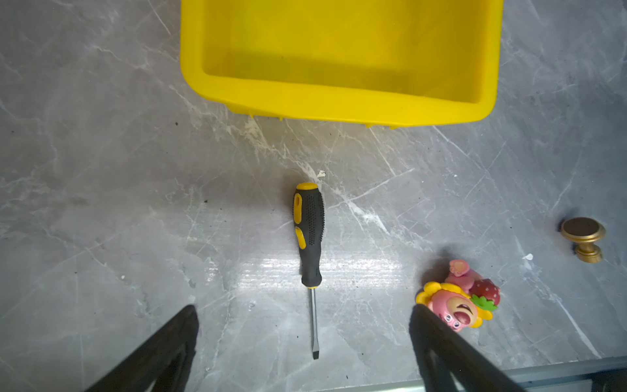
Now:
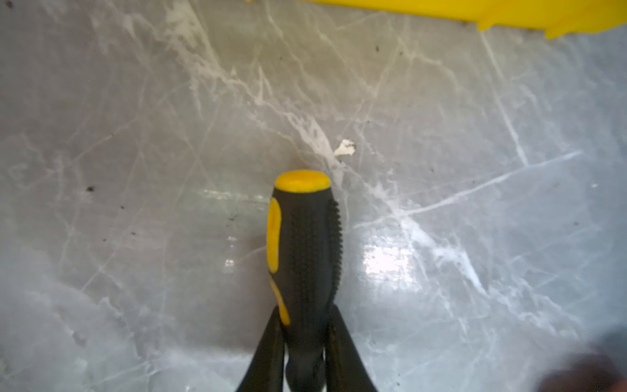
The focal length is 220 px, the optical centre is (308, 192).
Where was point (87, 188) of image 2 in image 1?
[204, 201]
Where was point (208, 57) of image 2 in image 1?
[262, 140]
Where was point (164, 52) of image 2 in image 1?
[244, 139]
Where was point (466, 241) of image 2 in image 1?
[376, 210]
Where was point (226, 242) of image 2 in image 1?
[270, 221]
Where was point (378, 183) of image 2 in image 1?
[336, 188]
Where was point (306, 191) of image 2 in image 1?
[310, 188]
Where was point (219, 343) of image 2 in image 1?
[267, 275]
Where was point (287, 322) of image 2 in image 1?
[304, 246]
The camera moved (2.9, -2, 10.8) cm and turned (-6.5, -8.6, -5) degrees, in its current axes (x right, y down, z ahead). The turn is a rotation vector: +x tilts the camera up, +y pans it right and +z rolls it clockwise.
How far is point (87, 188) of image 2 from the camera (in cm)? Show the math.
Match in image 1: (204, 201)
Lens distortion: small
Corrected for the turn = (204, 201) rotated by (6.5, 8.6, 5) degrees = (242, 169)
Disparity in x = 242 - 87 = 155 px
Pixels from centre = 242 - 308 = -66 px
Depth = (focal length * move right - pixels from centre * move ahead) / disparity = (220 * 2.9 - (-66) * 10.8) / 155 = (638 - (-712.8)) / 155 = 1350.8 / 155 = 8.7 cm
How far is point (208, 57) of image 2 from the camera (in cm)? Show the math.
Match in image 1: (262, 140)
Lens distortion: small, but non-square pixels can throw off triangulation
Estimated depth ~ 7.9 cm
